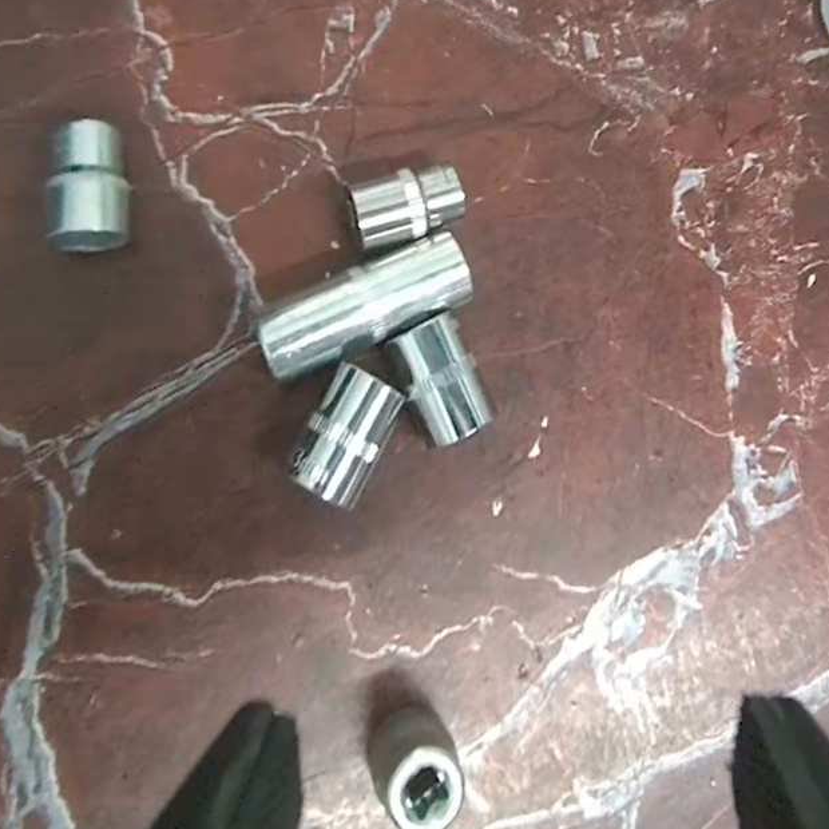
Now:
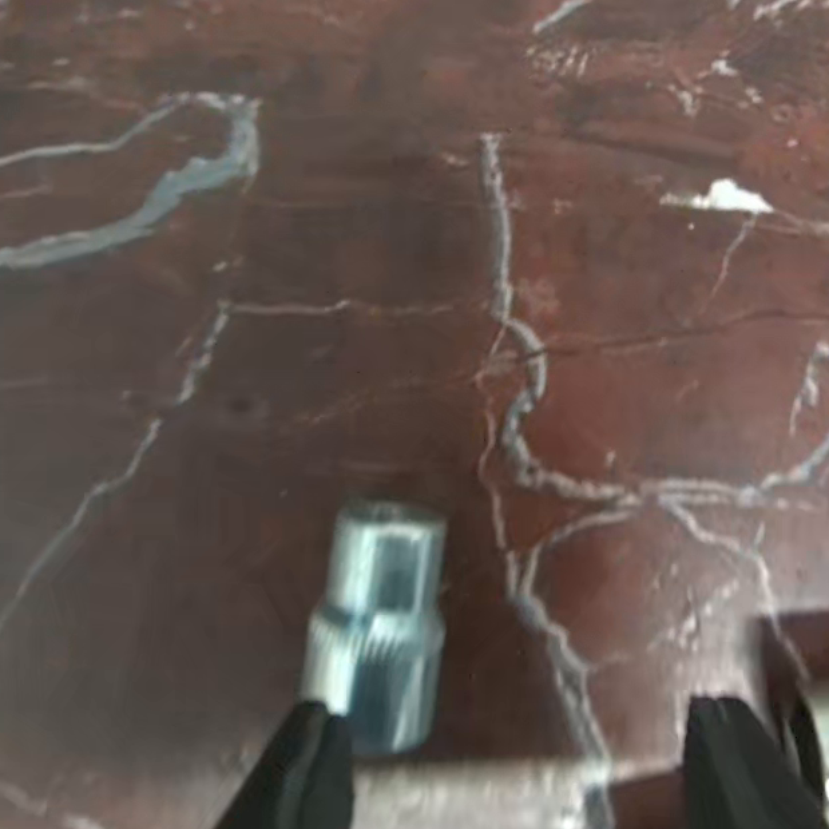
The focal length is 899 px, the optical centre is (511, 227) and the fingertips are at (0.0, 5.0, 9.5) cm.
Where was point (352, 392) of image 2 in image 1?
[52, 85]
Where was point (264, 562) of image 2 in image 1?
[10, 192]
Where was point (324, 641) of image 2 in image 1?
[57, 193]
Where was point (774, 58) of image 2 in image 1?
out of view
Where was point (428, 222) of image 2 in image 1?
out of view
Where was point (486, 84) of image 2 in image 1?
out of view
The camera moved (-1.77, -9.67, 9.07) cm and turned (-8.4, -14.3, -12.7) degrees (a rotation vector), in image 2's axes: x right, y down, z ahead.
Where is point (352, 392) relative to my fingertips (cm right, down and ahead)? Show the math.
Match in image 1: (52, 85)
Lens distortion: small
With the camera's turn undone = (52, 85) rotated by (8.4, 14.3, 12.7) degrees = (347, -106)
Parallax in y = -106 - 392 = -498 px
Pixels from centre = -106 - 227 = -333 px
Depth = (focal length · move down - pixels from centre · move ahead) / parallax = (899 · (-9.67) - (-333) · 9.07) / (-498) = (-8693.33 - (-3020.31)) / (-498) = -5673.02 / (-498) = 11.4 cm
Right of the camera = (x - centre x) · depth / focal length = (352 - 511) · 11.4 / 899 = -2.0 cm
Down from the camera = (y - centre y) · depth / focal length = (392 - 227) · 11.4 / 899 = 2.1 cm
From the fingertips = (right, down, depth) - fingertips = (-2.0, 2.1, 11.4) - (0.0, 5.0, 9.5) = (-2.0, -2.9, 1.9) cm
Would the fingertips close on that exact spot? no
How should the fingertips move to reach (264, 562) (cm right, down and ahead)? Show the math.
Match in image 1: (10, 192)
Lens distortion: small
With the camera's turn undone = (10, 192) rotated by (8.4, 14.3, 12.7) degrees = (295, -10)
Parallax in y = -10 - 562 = -572 px
Pixels from centre = -10 - 227 = -237 px
Depth = (focal length · move down - pixels from centre · move ahead) / parallax = (899 · (-9.67) - (-237) · 9.07) / (-572) = (-8693.33 - (-2149.59)) / (-572) = -6543.74 / (-572) = 11.4 cm
Right of the camera ≈ -3.1 cm
Down from the camera ≈ 4.0 cm
From the fingertips = (right, down, depth) - fingertips = (-3.1, 4.0, 11.4) - (0.0, 5.0, 9.5) = (-3.1, -1.0, 1.9) cm
Would the fingertips close on that exact spot? no
